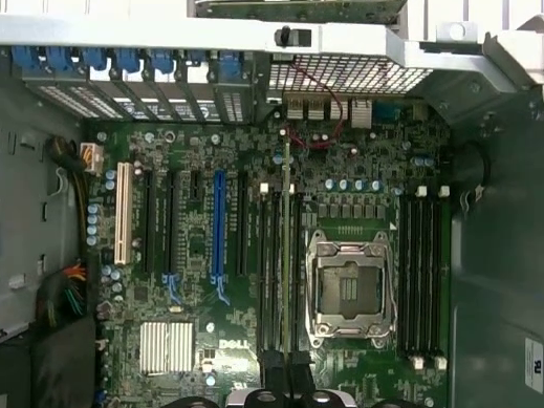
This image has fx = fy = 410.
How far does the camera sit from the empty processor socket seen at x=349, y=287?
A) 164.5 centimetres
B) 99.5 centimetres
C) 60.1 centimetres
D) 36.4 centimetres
D

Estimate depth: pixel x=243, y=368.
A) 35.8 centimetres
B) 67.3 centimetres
A

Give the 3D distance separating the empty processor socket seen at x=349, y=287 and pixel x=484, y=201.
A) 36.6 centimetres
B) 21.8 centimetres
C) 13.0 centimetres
C

